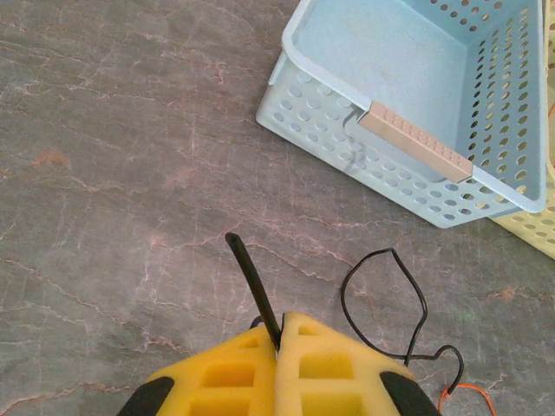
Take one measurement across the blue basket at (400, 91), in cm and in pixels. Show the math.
Real size ≈ 23.1 cm
Opposite edges: (257, 113), (545, 113)
Size in the image = 545 - 257 = 288 px
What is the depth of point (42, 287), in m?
0.18
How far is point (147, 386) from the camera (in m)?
0.06
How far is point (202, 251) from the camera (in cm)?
22.2
